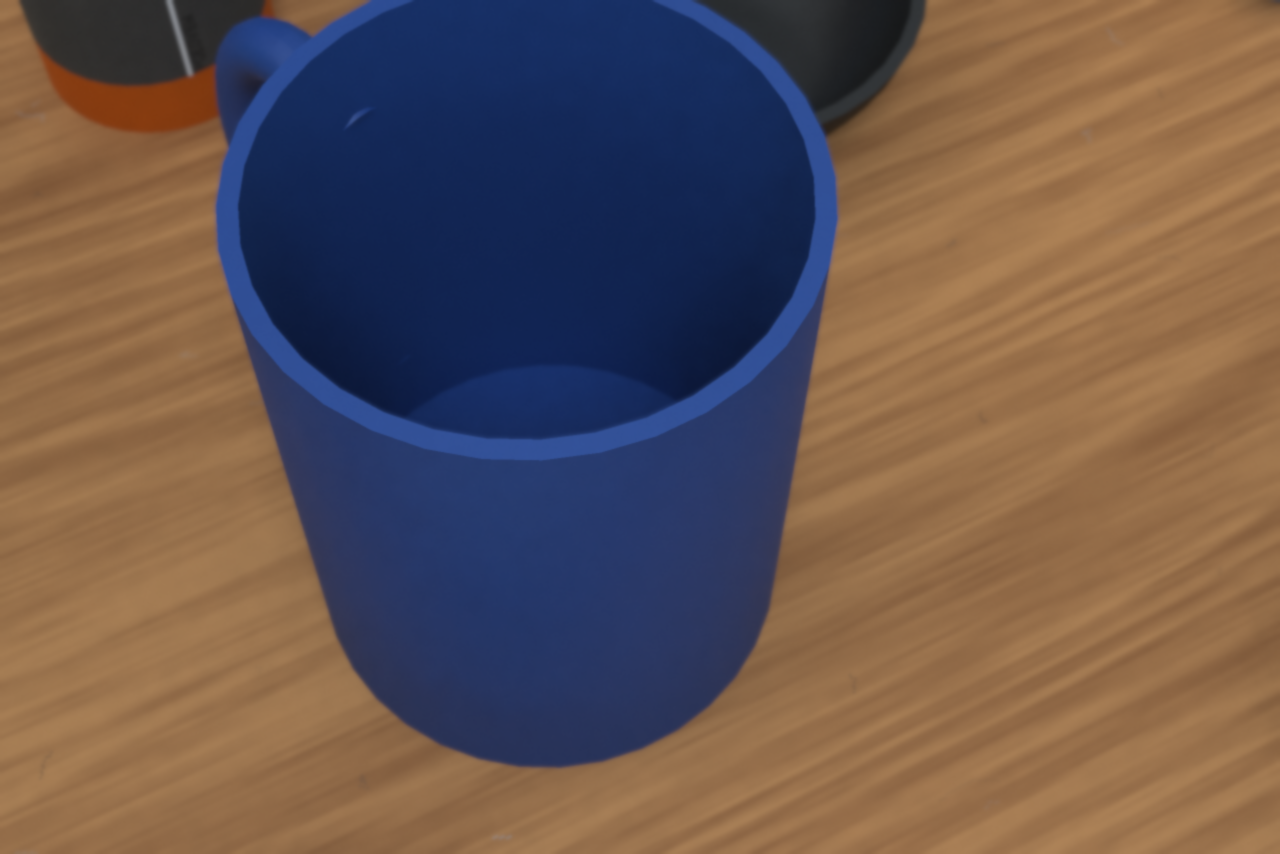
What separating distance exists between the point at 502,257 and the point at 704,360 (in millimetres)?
41

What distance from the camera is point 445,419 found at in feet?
1.15

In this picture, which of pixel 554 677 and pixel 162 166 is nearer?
pixel 554 677

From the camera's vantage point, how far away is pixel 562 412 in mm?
352

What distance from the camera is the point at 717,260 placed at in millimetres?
306

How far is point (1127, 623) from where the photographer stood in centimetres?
33.6

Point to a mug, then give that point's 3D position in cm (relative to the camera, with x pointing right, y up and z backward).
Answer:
(530, 306), at (-2.0, 2.2, -34.0)

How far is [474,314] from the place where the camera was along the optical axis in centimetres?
33.8

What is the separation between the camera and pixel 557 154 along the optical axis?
0.30 m

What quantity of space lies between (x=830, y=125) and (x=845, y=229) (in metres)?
0.03

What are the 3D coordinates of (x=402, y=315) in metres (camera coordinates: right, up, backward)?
(-0.042, 0.020, -0.325)

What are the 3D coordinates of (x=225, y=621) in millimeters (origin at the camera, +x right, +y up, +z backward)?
(-75, -35, -333)

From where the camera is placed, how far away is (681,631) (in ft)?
0.94

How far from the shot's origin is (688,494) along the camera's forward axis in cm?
24.8

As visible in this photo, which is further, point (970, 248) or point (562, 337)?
point (970, 248)

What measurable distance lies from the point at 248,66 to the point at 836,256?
138 mm

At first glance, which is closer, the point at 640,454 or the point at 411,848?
the point at 640,454

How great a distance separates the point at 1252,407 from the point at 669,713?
0.441 feet
